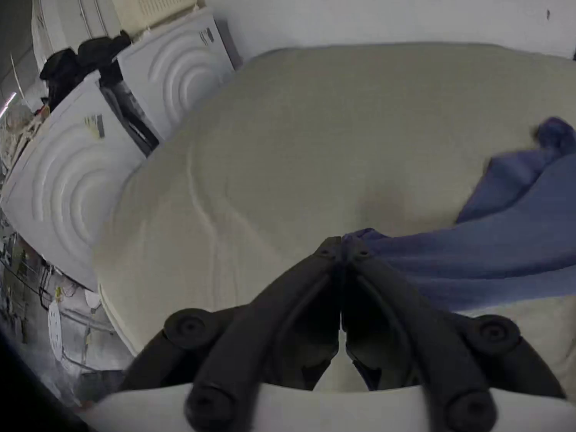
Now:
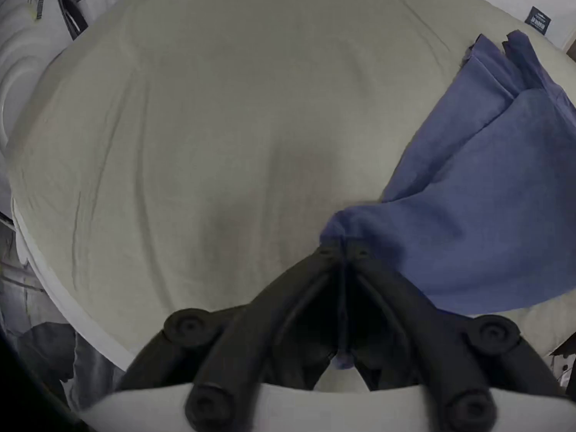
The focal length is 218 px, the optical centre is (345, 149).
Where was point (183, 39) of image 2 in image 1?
[252, 220]
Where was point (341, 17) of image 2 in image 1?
[388, 188]
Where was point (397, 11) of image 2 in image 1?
[444, 152]
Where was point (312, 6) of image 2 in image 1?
[360, 172]
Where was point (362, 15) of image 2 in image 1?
[409, 177]
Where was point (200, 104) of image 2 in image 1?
hidden
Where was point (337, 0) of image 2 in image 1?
[384, 153]
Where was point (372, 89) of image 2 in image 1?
hidden
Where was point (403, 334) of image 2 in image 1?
on the gripper
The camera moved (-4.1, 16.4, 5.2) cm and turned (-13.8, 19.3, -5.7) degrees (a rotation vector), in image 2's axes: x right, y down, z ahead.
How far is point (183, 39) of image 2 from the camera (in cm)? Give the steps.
In image 1: (252, 220)
Lens distortion: too large to triangulate
Estimated depth ~ 20.7 cm
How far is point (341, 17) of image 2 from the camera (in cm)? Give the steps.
In image 1: (388, 188)
Lens distortion: too large to triangulate
Estimated depth ~ 26.9 cm
